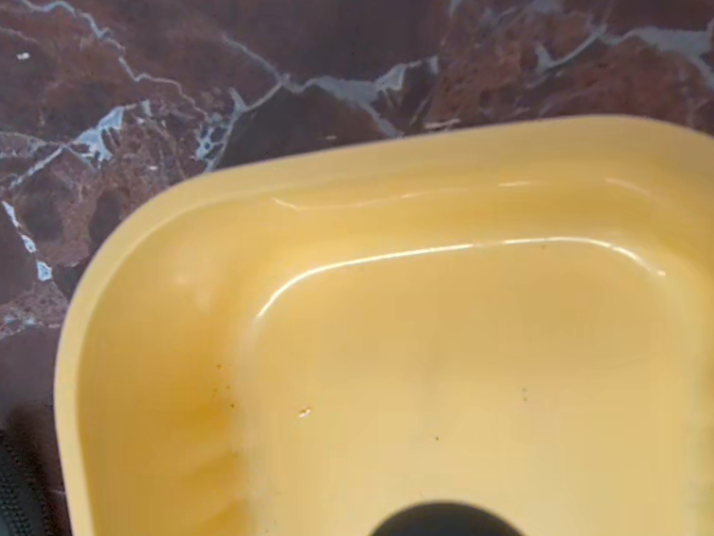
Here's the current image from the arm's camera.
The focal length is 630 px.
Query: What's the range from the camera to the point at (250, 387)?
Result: It's roughly 19.9 cm from the lens.
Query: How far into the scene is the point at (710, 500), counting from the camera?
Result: 16.1 cm from the camera.
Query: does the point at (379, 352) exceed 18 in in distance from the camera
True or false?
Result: False
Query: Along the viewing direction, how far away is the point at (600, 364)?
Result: Estimated at 17.2 cm.
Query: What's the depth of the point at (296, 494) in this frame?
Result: Looks like 19.6 cm.
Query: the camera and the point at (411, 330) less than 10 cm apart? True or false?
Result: False
